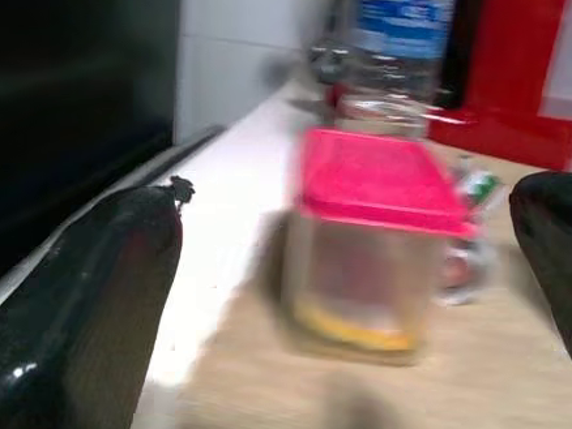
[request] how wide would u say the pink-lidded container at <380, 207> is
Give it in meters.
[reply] 0.057 meters wide.
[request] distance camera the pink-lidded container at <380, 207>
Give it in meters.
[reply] Somewhere near 0.183 meters.
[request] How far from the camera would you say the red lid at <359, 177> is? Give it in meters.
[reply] 0.203 meters from the camera.
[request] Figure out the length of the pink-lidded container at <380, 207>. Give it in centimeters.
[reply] 9.3 centimeters or so.
